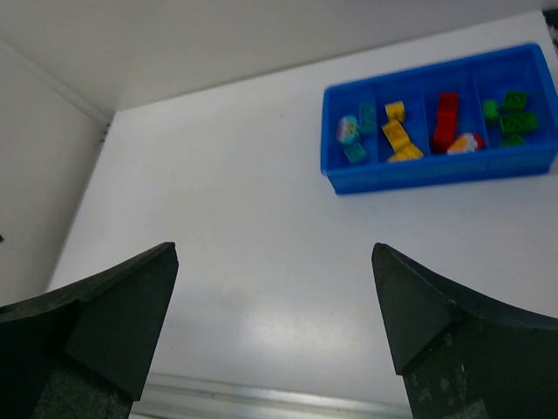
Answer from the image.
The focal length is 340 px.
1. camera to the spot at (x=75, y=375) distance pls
About 80 millimeters
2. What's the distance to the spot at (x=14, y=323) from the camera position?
About 64 millimeters
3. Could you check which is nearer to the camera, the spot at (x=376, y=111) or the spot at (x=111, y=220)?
The spot at (x=376, y=111)
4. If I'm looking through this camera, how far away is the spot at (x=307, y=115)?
About 744 millimeters
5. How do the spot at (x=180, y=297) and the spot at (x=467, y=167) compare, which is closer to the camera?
The spot at (x=467, y=167)
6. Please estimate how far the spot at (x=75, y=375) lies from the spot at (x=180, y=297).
About 626 millimeters
